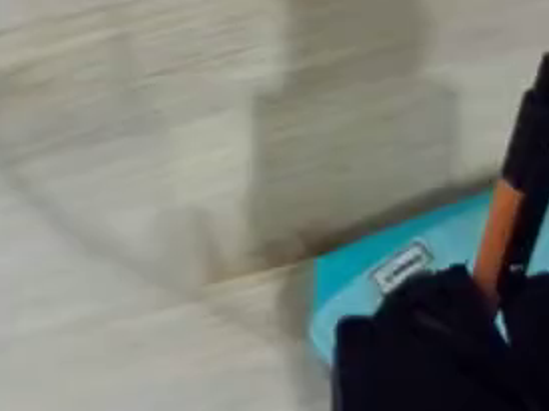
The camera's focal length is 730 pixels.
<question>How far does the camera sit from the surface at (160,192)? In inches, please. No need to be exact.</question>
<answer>16 inches or so.</answer>
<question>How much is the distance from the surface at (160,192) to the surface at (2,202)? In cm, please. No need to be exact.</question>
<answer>Looks like 8 centimeters.</answer>
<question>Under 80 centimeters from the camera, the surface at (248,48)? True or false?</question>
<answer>True.</answer>
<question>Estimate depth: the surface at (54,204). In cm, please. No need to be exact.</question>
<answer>It's about 40 centimeters away.</answer>
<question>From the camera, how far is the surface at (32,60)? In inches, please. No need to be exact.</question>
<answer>Approximately 15 inches.</answer>
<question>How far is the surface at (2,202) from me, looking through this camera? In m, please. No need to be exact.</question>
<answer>0.40 meters or so.</answer>
